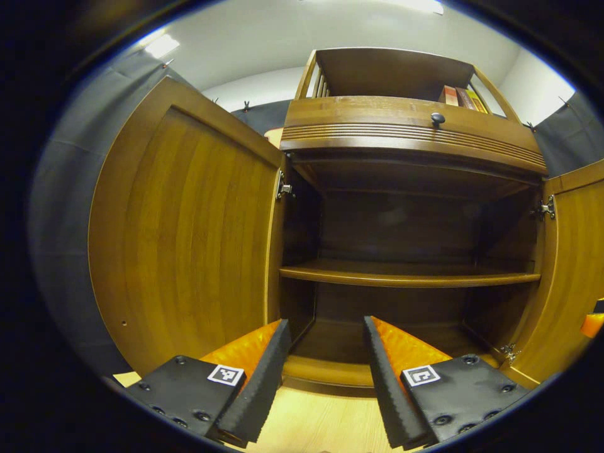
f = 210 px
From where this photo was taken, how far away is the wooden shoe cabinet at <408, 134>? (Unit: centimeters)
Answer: 27.0
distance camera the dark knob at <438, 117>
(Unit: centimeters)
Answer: 23.6
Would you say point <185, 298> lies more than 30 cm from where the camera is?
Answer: No.
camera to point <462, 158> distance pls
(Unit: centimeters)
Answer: 24.1
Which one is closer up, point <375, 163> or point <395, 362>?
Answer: point <395, 362>
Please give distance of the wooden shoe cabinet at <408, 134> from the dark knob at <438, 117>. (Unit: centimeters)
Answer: 7.3
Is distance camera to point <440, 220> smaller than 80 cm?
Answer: Yes.
